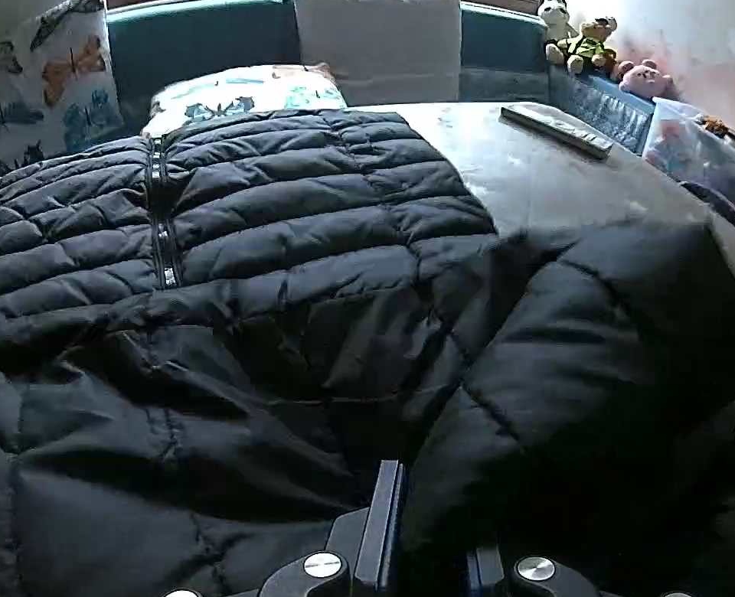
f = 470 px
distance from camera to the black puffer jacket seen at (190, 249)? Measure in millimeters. I'd estimate 220 millimeters.
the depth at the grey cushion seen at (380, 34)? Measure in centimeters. I'd say 147.6 centimeters.
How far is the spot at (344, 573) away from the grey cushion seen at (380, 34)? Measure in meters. Around 1.713 meters.
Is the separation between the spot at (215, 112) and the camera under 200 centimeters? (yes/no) yes
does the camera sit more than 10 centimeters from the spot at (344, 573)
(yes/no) no
